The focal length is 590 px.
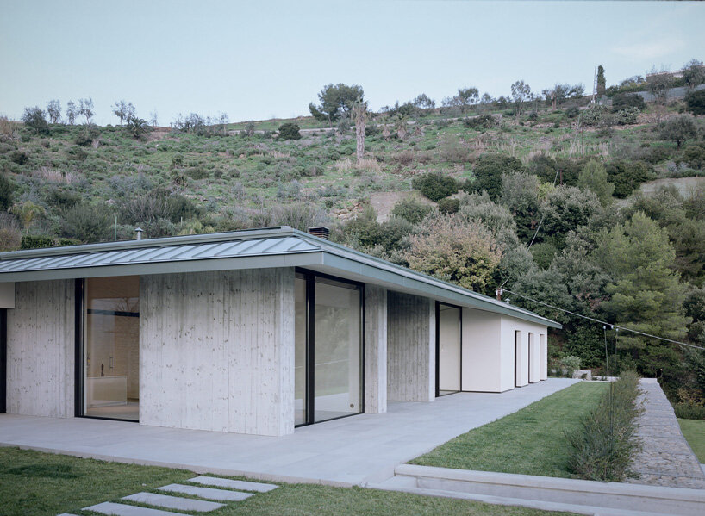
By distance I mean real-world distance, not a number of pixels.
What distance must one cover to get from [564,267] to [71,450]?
28804 mm

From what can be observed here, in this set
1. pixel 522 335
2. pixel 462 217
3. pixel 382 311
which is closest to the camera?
pixel 382 311

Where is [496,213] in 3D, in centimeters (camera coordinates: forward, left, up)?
(3650, -895, 278)

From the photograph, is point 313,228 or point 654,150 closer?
point 313,228

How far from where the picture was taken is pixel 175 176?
4731cm

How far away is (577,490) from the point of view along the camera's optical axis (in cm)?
552

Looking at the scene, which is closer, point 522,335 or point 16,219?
point 522,335

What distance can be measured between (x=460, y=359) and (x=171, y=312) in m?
10.3

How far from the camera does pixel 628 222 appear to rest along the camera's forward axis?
32312 millimetres

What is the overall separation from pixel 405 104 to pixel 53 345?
7210 cm

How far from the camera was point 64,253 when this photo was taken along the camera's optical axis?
1116 centimetres

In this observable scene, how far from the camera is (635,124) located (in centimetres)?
6028

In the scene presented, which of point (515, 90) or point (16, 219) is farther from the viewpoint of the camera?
point (515, 90)

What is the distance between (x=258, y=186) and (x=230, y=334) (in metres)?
41.3

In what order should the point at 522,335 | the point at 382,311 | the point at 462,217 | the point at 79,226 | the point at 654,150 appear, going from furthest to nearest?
the point at 654,150 > the point at 462,217 > the point at 79,226 > the point at 522,335 > the point at 382,311

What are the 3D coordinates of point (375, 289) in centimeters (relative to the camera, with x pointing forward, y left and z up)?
(1166, -45, -61)

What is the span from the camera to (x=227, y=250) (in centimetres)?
840

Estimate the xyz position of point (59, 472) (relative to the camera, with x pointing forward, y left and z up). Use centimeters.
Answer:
(614, 306, -224)

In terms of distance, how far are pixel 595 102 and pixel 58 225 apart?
2338 inches

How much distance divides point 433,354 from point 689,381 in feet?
59.2

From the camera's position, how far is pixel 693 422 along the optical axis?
18.7m

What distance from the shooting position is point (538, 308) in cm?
3031

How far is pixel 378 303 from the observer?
11.6 m
